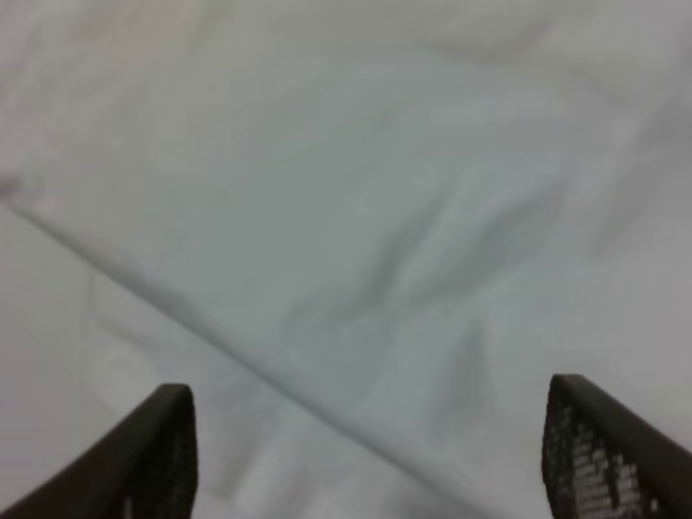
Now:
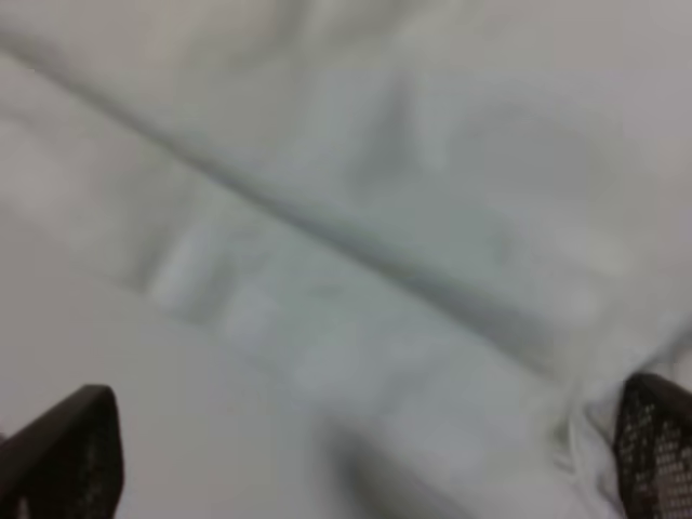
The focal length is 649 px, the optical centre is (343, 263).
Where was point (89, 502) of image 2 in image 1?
on the gripper
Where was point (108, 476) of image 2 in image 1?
on the gripper
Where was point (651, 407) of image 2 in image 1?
on the gripper
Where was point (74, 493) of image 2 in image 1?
on the gripper
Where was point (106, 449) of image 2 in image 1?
on the gripper
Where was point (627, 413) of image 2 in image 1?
on the gripper
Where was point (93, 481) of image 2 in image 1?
on the gripper
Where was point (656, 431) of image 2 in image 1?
on the gripper
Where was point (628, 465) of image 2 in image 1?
on the gripper
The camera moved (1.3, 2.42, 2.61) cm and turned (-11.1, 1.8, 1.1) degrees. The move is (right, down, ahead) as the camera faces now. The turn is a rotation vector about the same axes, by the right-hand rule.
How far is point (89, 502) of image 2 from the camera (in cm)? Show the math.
Same point in image 1: it moves with the camera, so can't triangulate
Depth ≈ 10.7 cm
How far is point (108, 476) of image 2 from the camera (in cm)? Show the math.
Same point in image 1: it moves with the camera, so can't triangulate
Depth ≈ 11.4 cm
